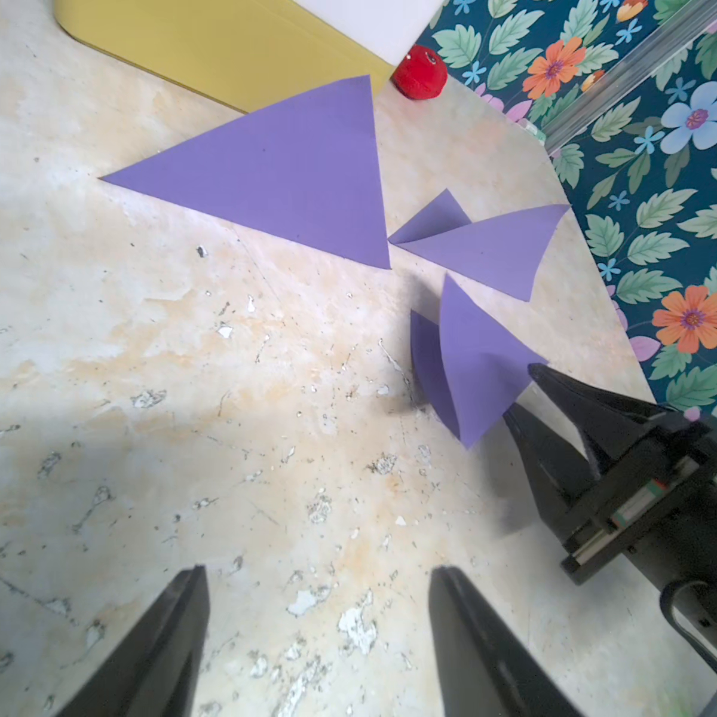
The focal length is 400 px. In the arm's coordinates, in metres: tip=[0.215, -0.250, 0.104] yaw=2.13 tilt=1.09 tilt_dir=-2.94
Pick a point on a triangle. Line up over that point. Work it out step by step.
Triangle: pixel (472, 365)
Going straight down, the gripper lands at: (198, 592)
Gap right in the image: about 0.154 m
Gap up in the image: about 0.125 m
Image right, in the arm's axes = (cos(yaw), sin(yaw)) = (cos(2.13), sin(2.13)) = (-0.531, 0.848)
Image up, in the arm's axes = (-sin(yaw), cos(yaw)) = (-0.848, -0.531)
Move = gap right * image right + gap up * image up = 0.154 * (-0.531, 0.848) + 0.125 * (-0.848, -0.531) = (-0.188, 0.064) m
Target = tip + move = (0.215, -0.250) + (-0.188, 0.064) = (0.027, -0.186) m
Distance to move = sqrt((-0.188)^2 + 0.064^2) = 0.199 m
Lined up already (within 0.02 m)? 0.199 >= 0.02, so no
